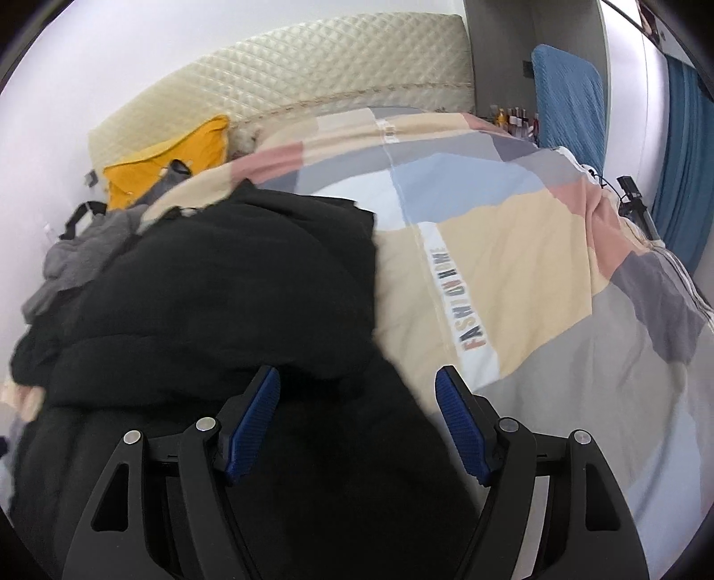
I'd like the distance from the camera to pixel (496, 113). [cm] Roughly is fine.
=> Approximately 87cm.
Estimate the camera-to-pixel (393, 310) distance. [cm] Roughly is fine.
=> Approximately 24cm.
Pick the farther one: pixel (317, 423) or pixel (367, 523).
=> Pixel (317, 423).
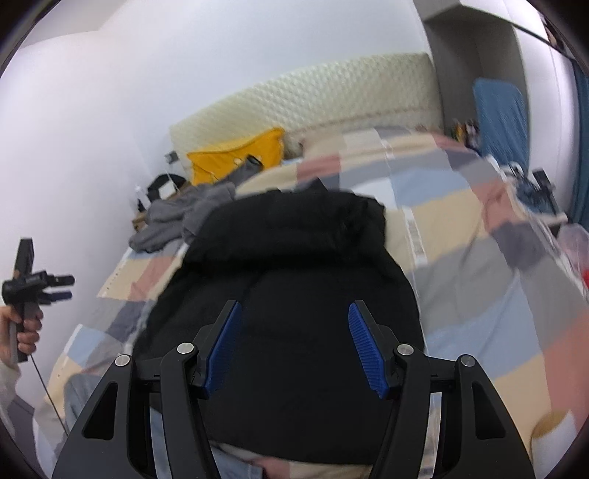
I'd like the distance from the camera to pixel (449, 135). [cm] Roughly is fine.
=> Approximately 101cm.
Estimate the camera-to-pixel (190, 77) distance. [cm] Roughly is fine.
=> Approximately 111cm.
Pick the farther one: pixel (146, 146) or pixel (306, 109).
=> Pixel (146, 146).
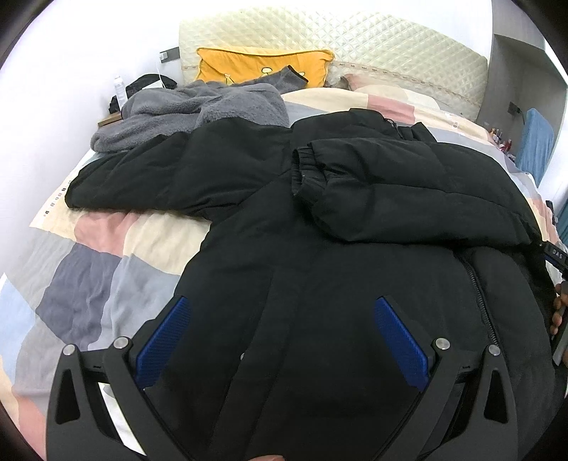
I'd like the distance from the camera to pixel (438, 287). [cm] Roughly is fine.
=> Approximately 14cm.
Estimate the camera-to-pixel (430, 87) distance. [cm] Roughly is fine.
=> Approximately 75cm.
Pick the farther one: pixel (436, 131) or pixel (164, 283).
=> Pixel (436, 131).
